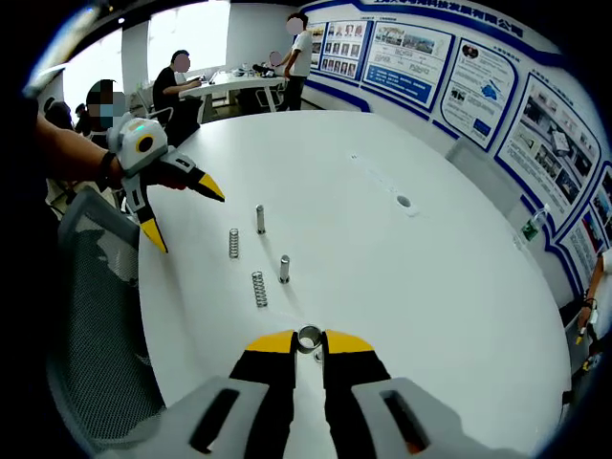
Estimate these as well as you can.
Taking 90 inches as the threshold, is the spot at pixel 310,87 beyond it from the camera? yes
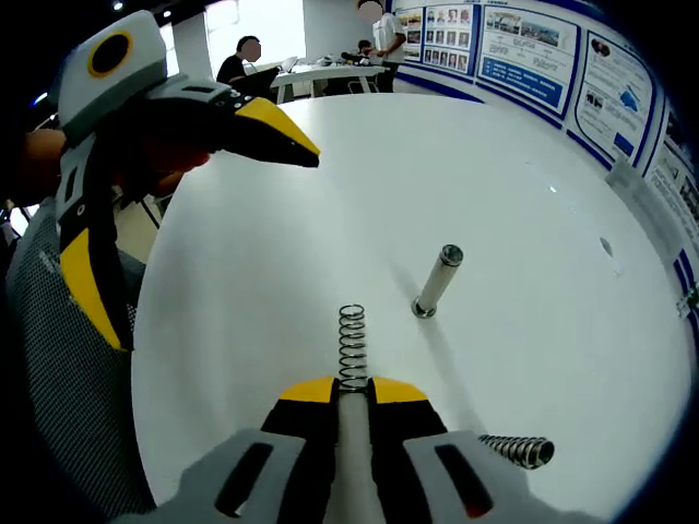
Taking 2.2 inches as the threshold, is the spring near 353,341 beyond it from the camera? yes
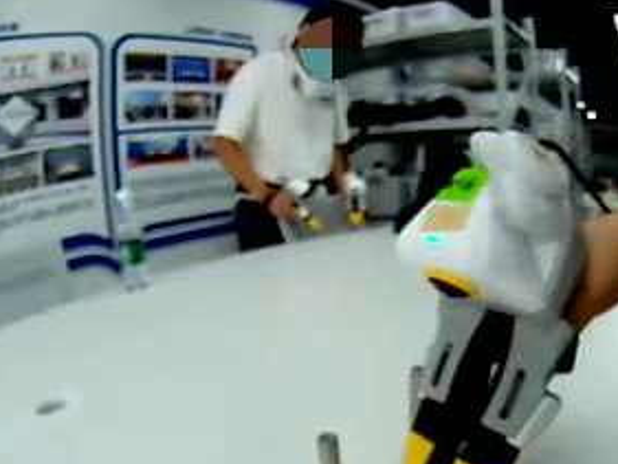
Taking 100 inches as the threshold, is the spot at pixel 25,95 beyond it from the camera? no
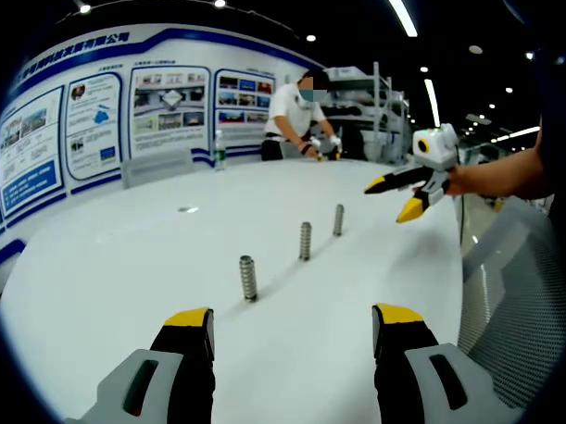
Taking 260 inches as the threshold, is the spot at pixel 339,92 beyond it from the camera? no
